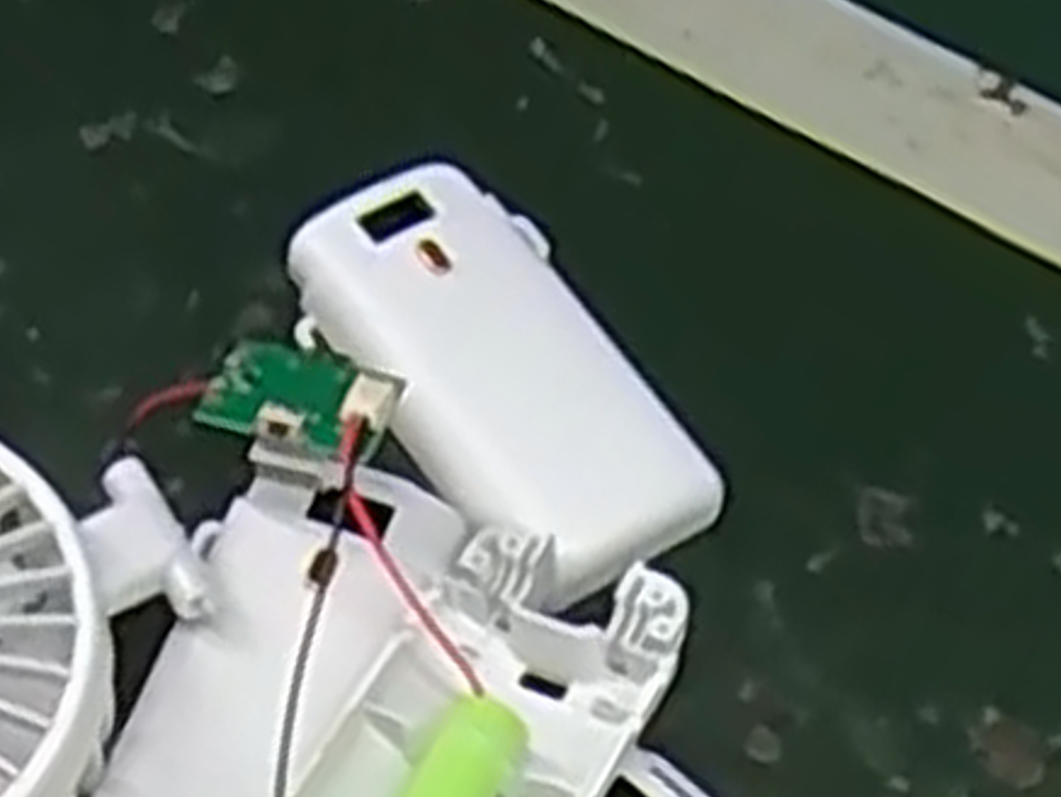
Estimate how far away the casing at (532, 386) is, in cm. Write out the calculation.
Opposite edges: (360, 188), (641, 562)
Actual span ≈ 8.7 cm
Span in pixels = √((641 - 360)² + (562 - 188)²) = 468 px
Focal length ≈ 1920 px
Distance = focal length · actual span / span in pixels = 1920 · 8.7 / 468 = 35.7 cm
